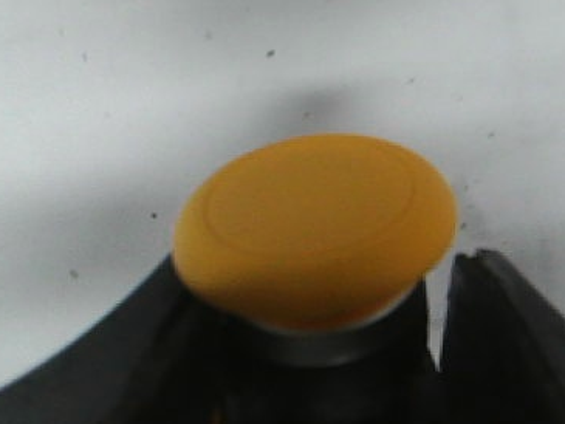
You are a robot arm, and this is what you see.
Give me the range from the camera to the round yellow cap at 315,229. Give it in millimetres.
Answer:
about 101 millimetres
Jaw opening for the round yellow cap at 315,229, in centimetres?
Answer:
about 3.8 centimetres
